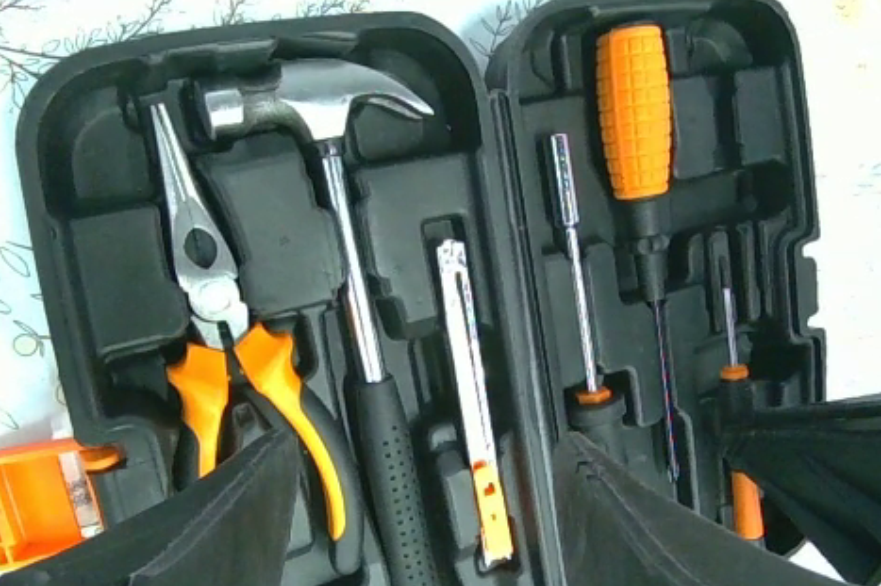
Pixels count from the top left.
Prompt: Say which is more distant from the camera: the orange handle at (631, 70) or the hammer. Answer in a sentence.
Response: The orange handle is more distant.

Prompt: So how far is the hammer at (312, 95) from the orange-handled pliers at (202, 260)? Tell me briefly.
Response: Estimated: 61 millimetres.

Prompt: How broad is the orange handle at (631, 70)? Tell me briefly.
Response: Something like 26 millimetres.

